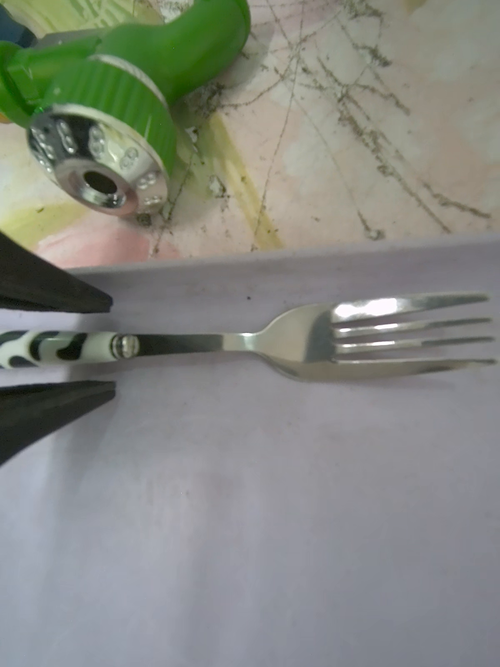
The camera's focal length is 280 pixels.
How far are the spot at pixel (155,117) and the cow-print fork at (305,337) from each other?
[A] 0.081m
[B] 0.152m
A
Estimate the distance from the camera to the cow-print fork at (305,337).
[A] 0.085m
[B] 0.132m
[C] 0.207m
A
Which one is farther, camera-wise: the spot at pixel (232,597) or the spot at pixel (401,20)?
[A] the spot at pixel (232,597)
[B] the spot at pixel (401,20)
B
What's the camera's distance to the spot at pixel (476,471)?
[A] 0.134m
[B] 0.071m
B
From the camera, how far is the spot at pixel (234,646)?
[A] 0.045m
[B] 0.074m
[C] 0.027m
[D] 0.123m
B
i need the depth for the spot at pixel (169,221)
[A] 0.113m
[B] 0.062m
A
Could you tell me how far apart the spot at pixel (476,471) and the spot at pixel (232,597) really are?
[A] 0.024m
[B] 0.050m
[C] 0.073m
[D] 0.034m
C
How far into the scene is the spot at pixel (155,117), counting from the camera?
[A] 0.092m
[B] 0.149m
A
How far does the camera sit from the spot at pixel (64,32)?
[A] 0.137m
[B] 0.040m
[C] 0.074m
A
